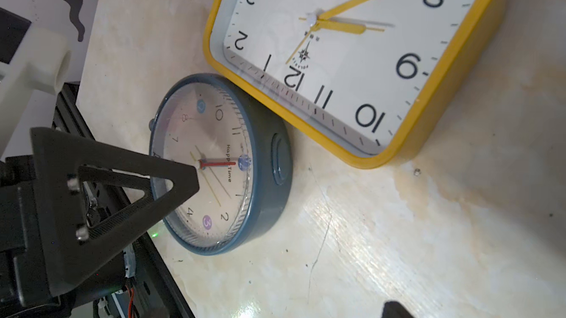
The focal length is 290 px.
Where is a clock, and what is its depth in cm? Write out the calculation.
Position in the image: (215, 131)
Opposite edges: (204, 74), (239, 244)
Span in pixels = √((239 − 204)² + (244 − 74)²) = 174 px
Actual span ≈ 11.1 cm
Distance = focal length × actual span / span in pixels = 290 × 11.1 / 174 = 18.5 cm
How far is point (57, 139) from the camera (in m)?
0.132
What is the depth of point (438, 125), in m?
0.147
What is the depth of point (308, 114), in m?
0.157
